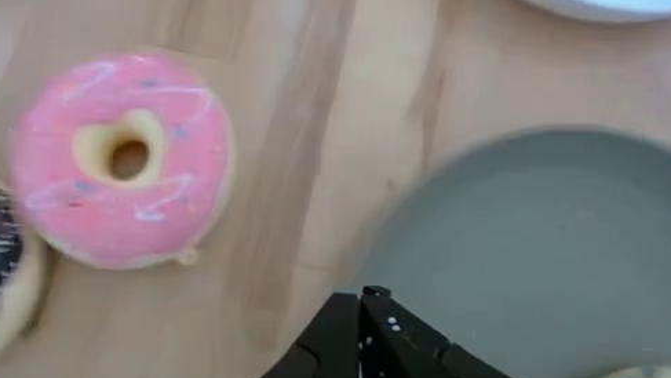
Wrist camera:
[request] Suppose the right side of the image were blacked out. Would the part of the grey round plate at (x=564, y=251) be hidden?
[reply] yes
[request] If someone looks at this photo as it is, which side, left or right, should they search for the pink donut?
[reply] left
